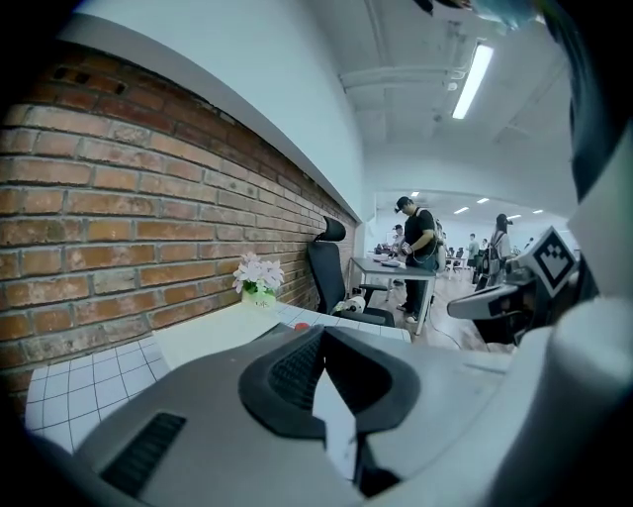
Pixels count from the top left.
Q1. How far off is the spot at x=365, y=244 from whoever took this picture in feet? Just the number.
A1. 9.2

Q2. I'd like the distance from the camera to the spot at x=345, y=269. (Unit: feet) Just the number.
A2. 7.6

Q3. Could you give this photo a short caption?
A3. Robot's view beside a brick wall

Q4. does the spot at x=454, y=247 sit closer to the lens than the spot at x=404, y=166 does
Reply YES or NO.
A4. NO

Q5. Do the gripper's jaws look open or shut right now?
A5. I can't tell for sure

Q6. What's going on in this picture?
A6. A wide-angle robot camera looks past grey and black gripper parts at a brick wall, a pot of pale flowers, a black office chair, and people standing in a bright white room.

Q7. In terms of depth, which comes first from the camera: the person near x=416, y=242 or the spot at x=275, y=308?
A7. spot at x=275, y=308

